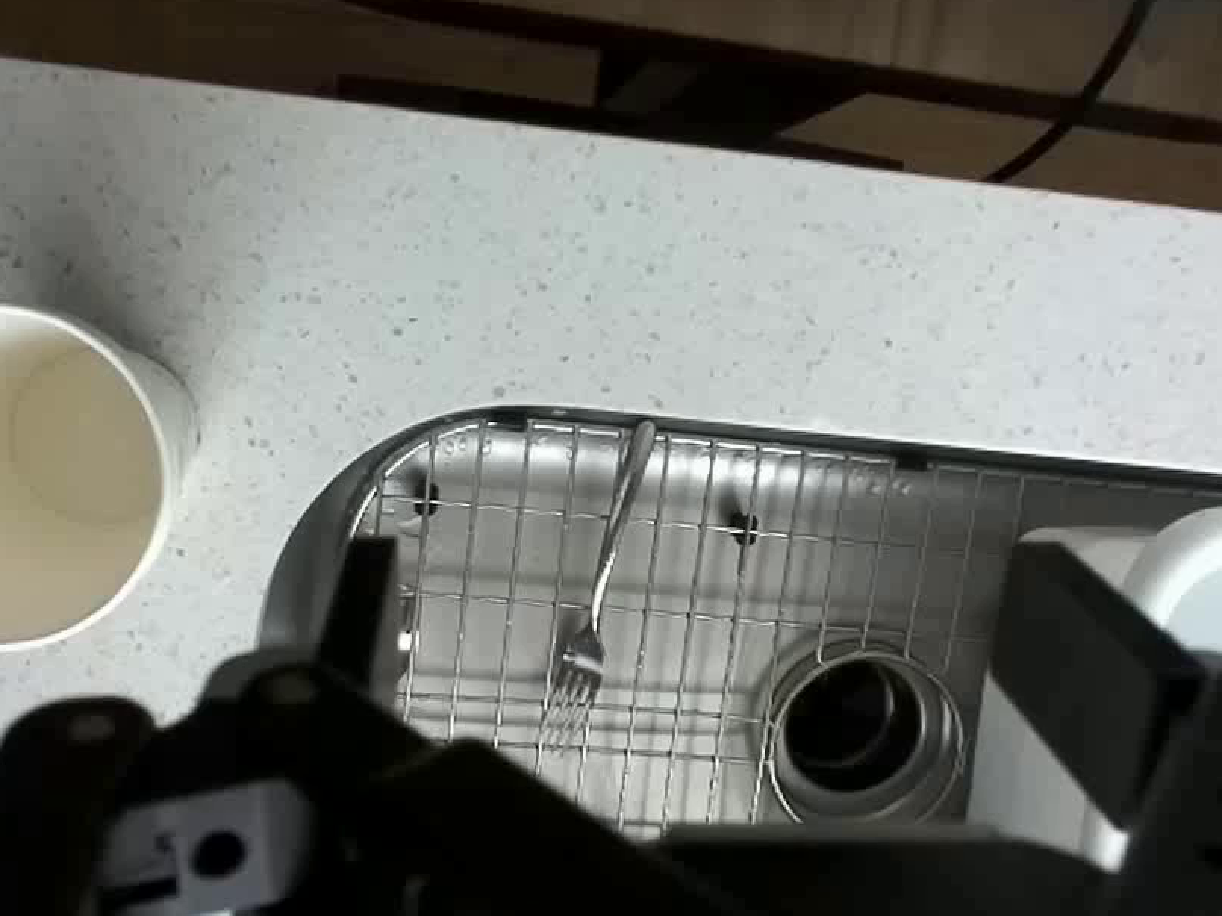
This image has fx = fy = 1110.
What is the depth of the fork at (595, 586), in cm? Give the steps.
Real size ~ 18.4 cm
Opposite edges: (563, 739), (627, 443)
Size in the image = sqrt((627 - 563)**2 + (739 - 443)**2) = 303 px
Distance = focal length * real size / size in the image = 1110 * 18.4 / 303 = 67.4 cm
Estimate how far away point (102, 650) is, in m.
0.409
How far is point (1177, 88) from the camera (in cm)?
58.6
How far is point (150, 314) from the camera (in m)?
0.395
